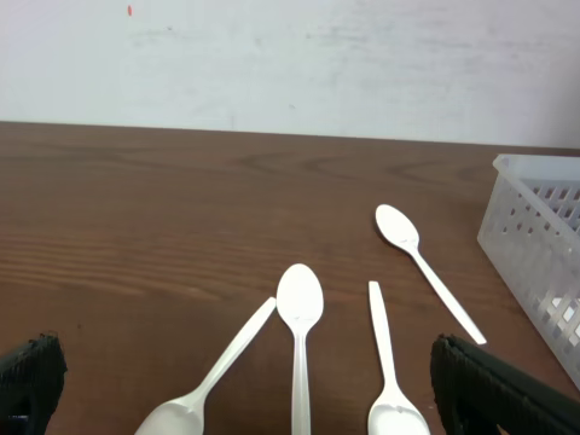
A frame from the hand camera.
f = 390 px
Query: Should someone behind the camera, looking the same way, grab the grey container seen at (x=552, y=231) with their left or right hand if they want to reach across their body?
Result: Left.
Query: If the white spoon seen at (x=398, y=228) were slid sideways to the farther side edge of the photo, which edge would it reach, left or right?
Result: Left.
